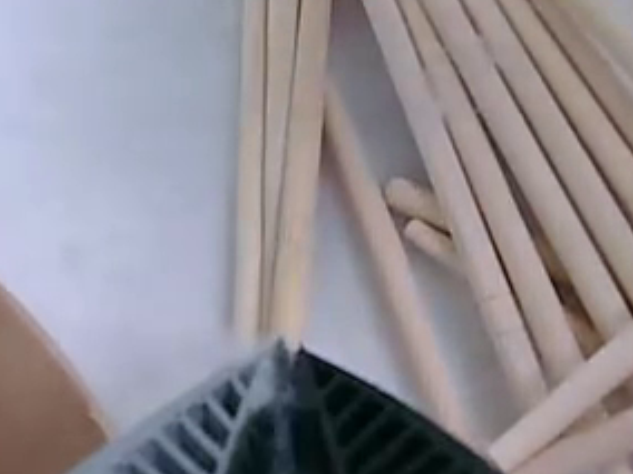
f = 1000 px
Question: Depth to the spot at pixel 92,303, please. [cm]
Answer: 17.5 centimetres.

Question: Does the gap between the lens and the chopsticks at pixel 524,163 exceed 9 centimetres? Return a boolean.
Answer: True

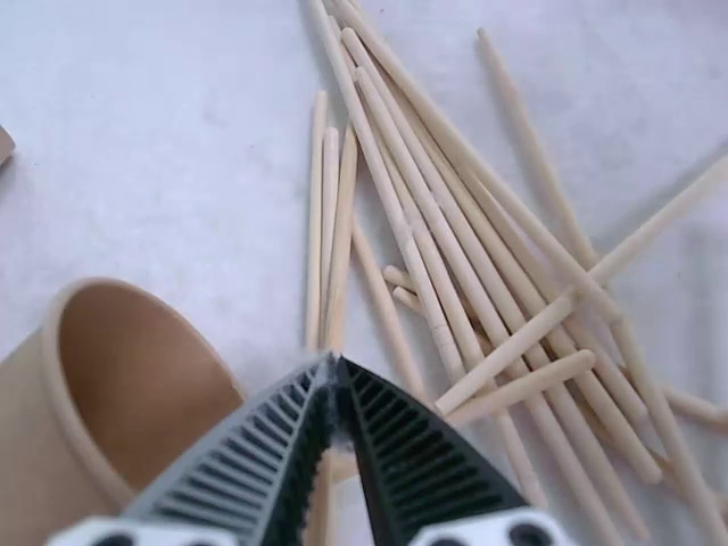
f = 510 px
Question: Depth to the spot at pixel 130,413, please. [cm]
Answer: 15.7 centimetres.

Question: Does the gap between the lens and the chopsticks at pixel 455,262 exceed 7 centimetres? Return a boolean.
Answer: True

